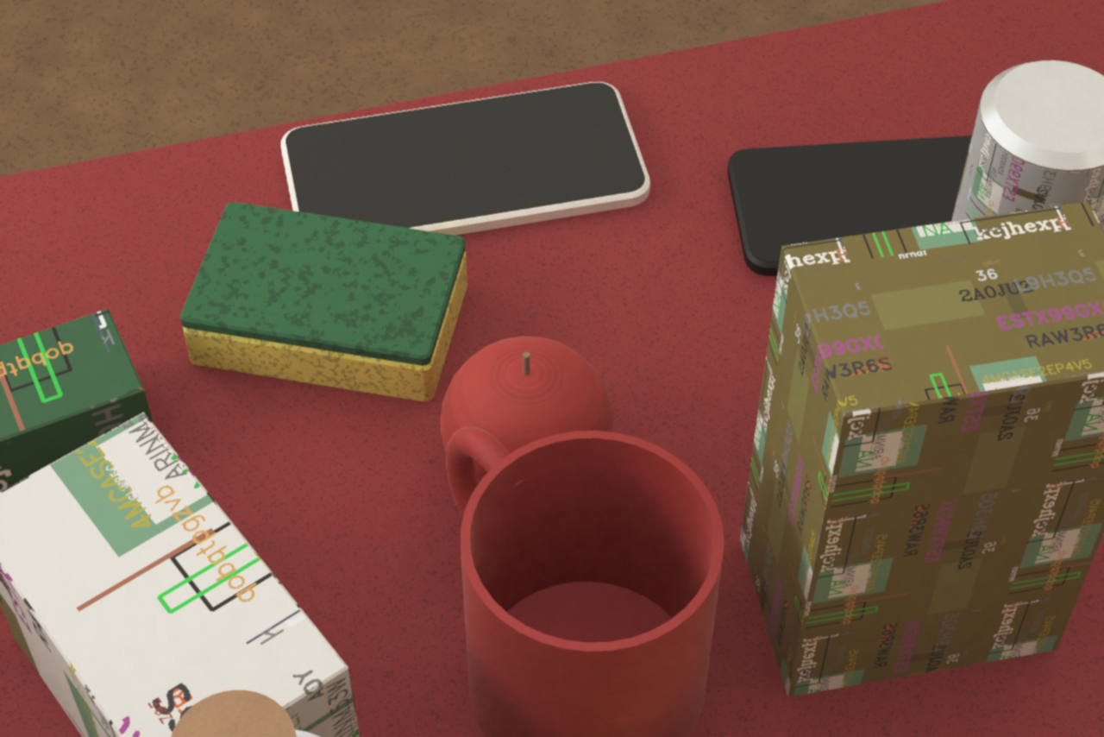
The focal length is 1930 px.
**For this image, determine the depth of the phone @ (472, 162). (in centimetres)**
81.4

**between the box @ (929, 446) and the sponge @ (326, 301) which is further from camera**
sponge

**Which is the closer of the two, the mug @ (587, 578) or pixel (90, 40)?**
mug @ (587, 578)

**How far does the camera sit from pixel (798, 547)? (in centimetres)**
61.7

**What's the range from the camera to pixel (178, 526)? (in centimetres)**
61.4

